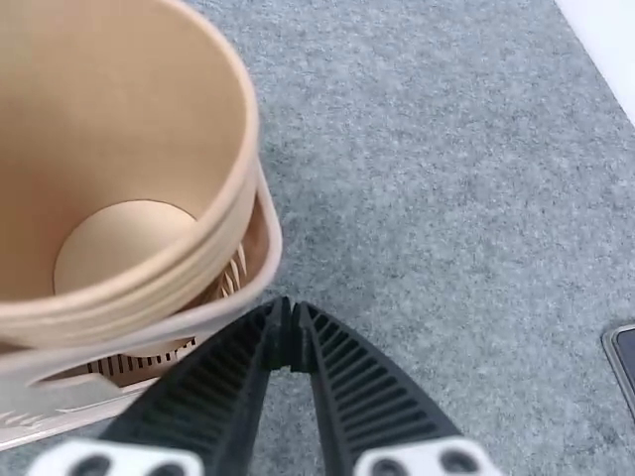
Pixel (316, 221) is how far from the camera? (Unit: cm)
29.7 centimeters.
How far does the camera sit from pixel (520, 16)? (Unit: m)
0.437 meters.
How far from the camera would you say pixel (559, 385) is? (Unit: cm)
28.8 centimeters.
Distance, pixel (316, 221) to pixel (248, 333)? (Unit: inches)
7.4 inches.
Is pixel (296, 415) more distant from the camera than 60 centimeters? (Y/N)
N.
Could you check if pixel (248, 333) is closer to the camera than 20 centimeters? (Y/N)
Y.
